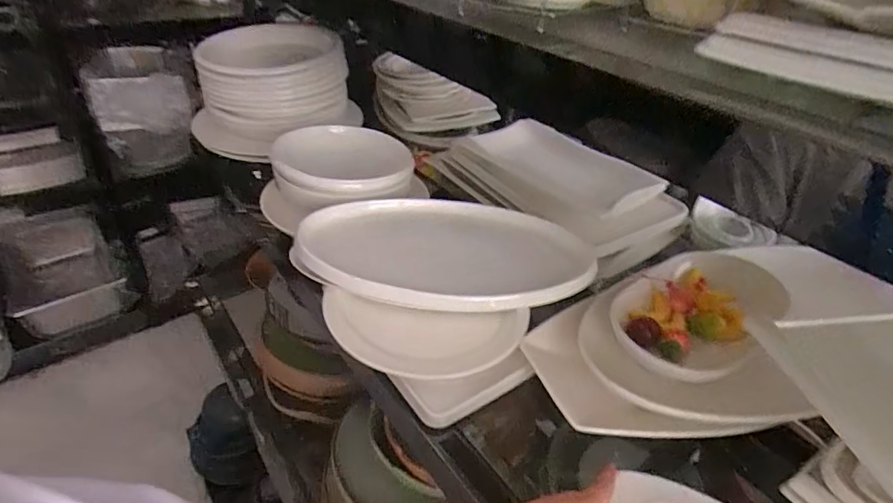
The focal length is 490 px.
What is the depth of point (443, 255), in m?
0.566
